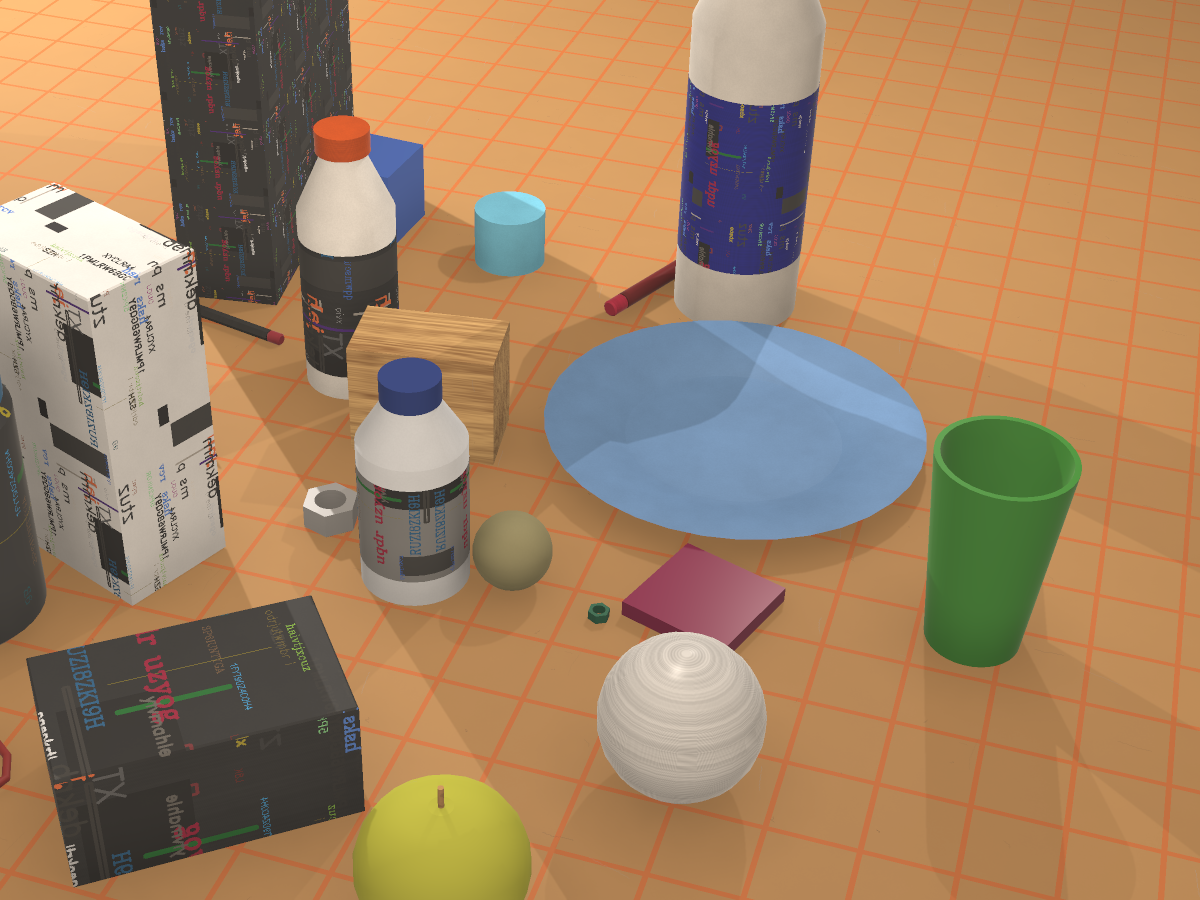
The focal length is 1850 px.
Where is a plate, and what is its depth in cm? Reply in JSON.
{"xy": [735, 430], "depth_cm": 103.4}
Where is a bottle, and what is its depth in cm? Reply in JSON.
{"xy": [343, 248], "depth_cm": 99.6}
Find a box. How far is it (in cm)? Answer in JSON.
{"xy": [197, 737], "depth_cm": 74.4}
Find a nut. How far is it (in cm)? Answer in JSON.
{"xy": [596, 610], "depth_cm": 90.8}
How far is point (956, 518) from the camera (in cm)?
83.7
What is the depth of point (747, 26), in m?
1.017
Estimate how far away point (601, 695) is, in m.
0.793
